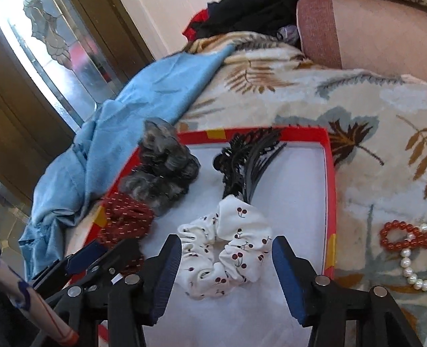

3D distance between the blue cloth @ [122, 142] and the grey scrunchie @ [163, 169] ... 19.9 cm
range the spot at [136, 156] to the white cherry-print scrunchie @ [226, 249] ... 22.1 cm
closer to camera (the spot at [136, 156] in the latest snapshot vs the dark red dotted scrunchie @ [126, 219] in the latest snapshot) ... The dark red dotted scrunchie @ [126, 219] in the latest snapshot
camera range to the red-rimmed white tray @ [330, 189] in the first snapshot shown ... 16.0 cm
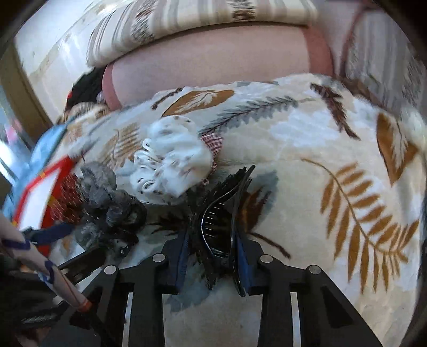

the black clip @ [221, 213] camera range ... 12.3 cm
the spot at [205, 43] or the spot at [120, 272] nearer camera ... The spot at [120, 272]
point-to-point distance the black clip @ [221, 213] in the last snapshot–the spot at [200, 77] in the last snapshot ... 42.6 cm
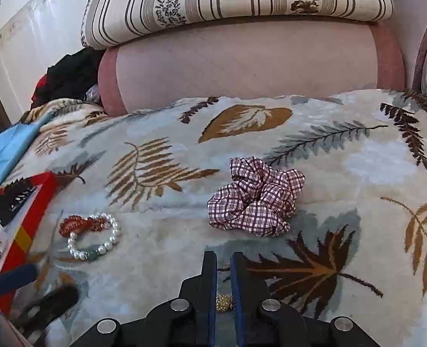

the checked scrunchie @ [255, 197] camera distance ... 21.4 cm
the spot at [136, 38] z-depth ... 49.8 cm
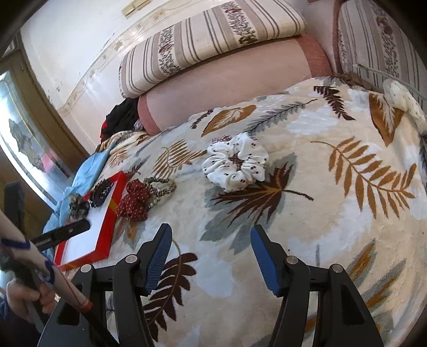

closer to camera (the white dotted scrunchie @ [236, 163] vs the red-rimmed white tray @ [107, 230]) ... The white dotted scrunchie
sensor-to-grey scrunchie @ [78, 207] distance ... 37.3 cm
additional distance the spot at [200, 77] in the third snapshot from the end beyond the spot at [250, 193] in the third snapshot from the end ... 23.4 cm
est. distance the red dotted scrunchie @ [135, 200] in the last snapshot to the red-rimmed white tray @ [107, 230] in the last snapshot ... 9.8 cm
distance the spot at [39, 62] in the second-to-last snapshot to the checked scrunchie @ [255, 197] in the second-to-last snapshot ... 119.5 cm
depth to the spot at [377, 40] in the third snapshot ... 38.4 cm
